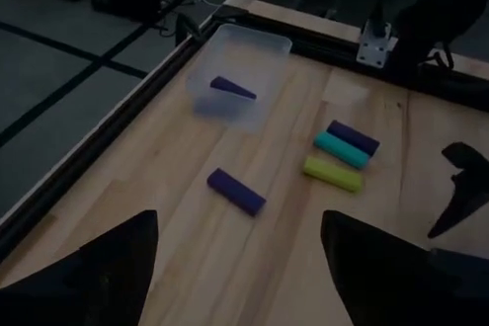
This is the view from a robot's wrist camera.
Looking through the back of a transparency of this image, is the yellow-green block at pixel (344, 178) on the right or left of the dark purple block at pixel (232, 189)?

left

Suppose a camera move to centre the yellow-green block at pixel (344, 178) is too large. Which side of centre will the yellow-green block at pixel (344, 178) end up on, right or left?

left

